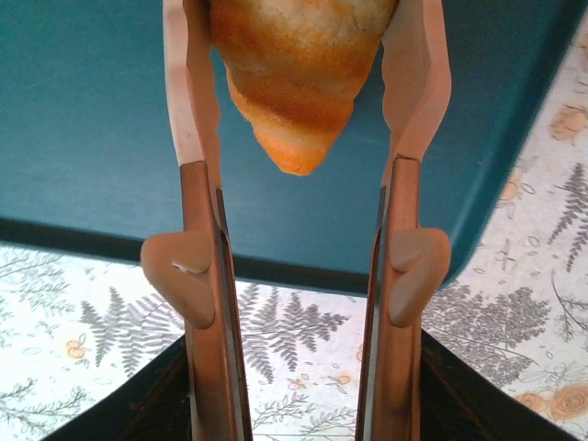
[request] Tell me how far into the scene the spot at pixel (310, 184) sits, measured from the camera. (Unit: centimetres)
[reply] 18.0cm
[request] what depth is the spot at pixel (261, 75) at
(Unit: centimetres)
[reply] 11.4cm
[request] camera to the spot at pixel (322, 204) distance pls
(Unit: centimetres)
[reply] 18.5cm
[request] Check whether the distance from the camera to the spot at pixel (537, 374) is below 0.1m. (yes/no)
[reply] No
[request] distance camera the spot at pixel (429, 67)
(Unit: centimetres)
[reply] 8.6cm
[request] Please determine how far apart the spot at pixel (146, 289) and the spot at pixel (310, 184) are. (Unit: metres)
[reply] 0.111m
